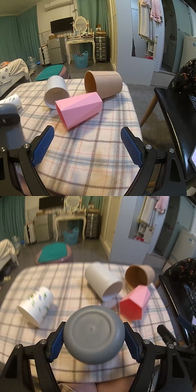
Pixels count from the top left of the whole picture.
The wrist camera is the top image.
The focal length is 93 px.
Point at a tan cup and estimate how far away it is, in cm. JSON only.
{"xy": [103, 83], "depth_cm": 22.3}
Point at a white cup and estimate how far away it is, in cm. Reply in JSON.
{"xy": [56, 91], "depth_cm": 22.9}
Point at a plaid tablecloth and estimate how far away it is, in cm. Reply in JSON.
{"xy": [103, 135], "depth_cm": 18.2}
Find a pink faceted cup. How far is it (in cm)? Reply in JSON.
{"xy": [79, 108], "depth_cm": 18.1}
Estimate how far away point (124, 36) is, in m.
0.909
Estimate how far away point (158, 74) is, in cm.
113.9
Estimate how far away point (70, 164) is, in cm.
13.9
